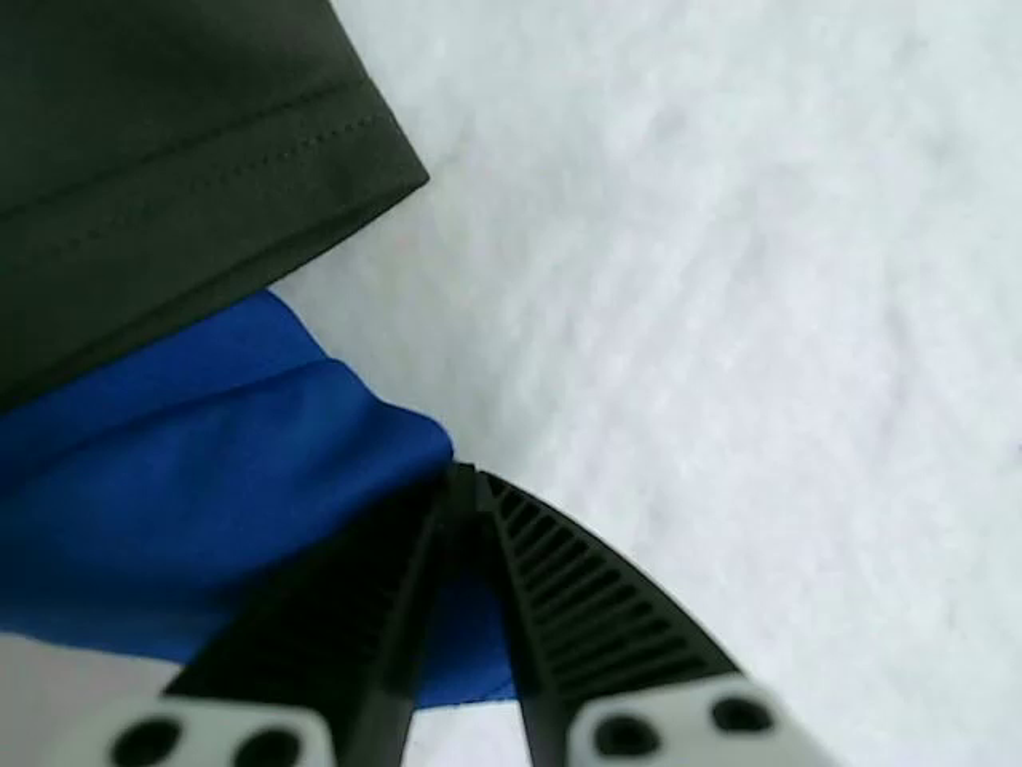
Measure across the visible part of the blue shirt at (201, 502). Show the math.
Physical size ≈ 3.7 cm
Edge pixels: (100, 367), (258, 578)
Apparent size = √((258 - 100)² + (578 - 367)²) = 264 px
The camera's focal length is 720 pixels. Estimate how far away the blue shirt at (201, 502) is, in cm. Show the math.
Distance = focal length · physical size / apparent size = 720 · 3.7 / 264 = 10.1 cm
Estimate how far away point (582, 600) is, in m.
0.09
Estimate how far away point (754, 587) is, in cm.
13.3
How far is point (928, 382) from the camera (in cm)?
12.6
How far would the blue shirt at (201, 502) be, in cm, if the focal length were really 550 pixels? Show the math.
Distance = focal length · physical size / apparent size = 550 · 3.7 / 264 = 7.7 cm
